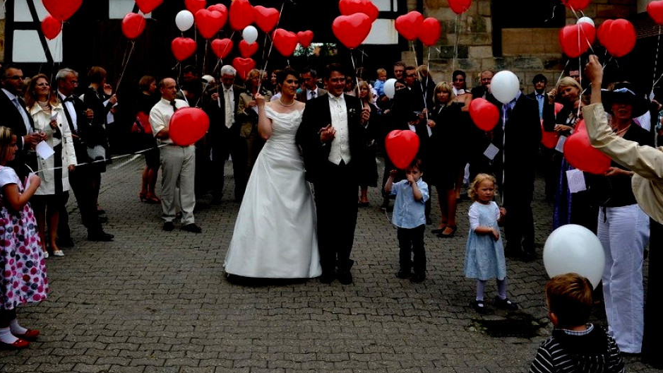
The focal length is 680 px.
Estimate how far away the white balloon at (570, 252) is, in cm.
336.7
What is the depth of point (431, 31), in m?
8.863
